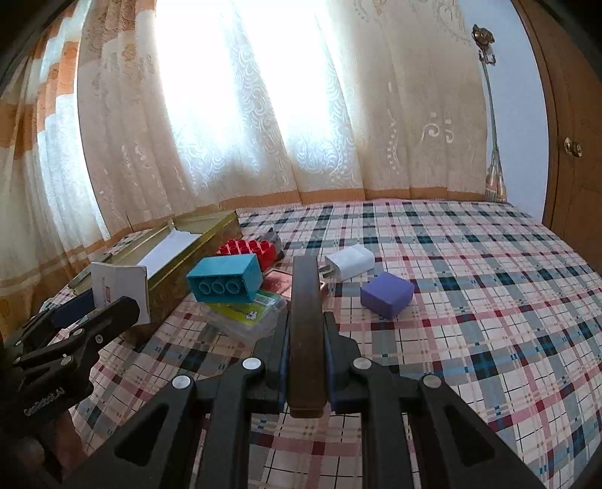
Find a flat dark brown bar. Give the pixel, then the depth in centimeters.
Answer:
(307,323), 10.5 centimeters

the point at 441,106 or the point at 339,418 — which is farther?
the point at 441,106

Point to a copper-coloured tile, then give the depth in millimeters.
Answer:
(278,282), 241 millimeters

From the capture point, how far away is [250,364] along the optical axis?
7.6cm

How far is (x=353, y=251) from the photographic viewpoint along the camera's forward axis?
26.5 centimetres

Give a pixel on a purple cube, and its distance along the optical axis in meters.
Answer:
(387, 295), 0.194 meters

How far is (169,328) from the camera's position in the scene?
0.218m

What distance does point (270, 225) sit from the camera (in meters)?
0.444

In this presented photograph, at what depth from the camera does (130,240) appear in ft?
1.877

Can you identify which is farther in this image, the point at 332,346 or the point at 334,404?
the point at 332,346

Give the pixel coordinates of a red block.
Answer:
(250,249)

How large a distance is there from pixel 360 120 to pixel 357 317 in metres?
0.391

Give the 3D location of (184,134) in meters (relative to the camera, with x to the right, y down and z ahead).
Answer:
(-0.284, -0.296, 0.439)

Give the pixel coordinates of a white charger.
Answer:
(349, 261)

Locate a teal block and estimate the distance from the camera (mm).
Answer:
(223,278), 203 mm

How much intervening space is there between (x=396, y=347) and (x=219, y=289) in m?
0.164

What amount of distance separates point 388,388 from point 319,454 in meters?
0.088

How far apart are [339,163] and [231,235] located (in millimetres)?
262

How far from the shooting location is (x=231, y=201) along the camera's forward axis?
56.1 cm

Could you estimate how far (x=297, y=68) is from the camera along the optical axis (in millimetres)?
342

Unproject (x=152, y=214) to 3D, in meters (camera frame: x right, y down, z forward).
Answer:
(-0.470, -0.138, 0.597)

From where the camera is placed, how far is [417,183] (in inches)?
17.48

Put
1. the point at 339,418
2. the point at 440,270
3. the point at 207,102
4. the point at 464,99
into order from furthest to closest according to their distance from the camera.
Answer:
the point at 207,102 → the point at 464,99 → the point at 440,270 → the point at 339,418
